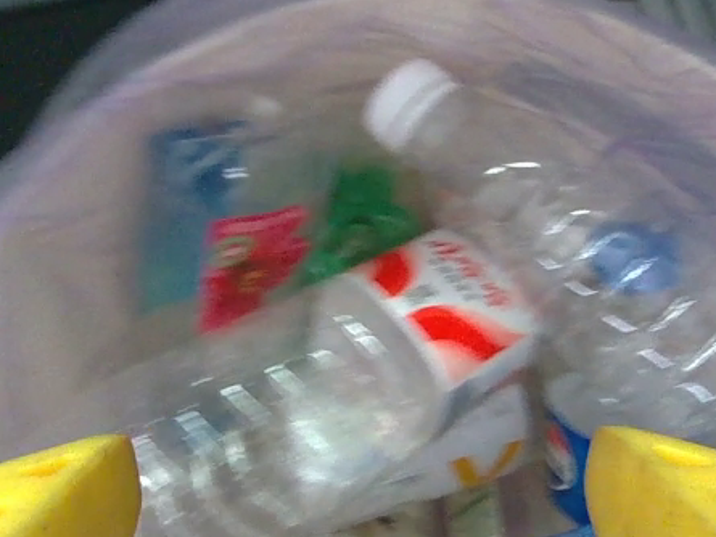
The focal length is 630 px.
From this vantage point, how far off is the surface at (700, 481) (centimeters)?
7

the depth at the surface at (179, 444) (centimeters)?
18

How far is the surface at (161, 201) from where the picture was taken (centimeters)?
22

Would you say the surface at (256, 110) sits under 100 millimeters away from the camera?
No.

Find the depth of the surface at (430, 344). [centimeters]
19

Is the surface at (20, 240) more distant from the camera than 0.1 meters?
Yes.

